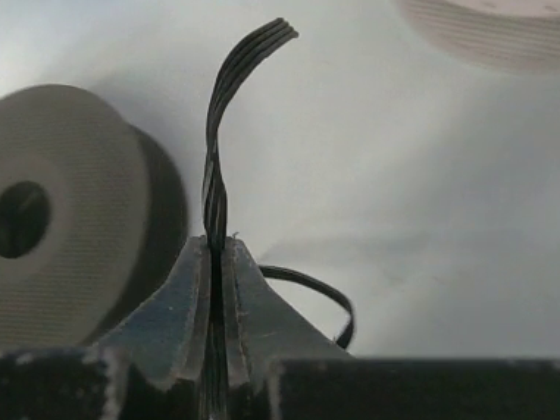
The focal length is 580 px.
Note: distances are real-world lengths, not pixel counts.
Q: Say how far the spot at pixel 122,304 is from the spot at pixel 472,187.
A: around 0.225m
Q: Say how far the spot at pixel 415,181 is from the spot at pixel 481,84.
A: around 0.077m
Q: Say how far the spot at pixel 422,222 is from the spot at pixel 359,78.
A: around 0.111m
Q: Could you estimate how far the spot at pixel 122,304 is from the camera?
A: around 0.342m
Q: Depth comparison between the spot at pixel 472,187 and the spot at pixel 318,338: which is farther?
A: the spot at pixel 472,187
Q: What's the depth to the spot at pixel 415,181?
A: around 0.374m
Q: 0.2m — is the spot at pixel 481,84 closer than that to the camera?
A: nope
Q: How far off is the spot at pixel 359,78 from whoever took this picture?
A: around 0.404m
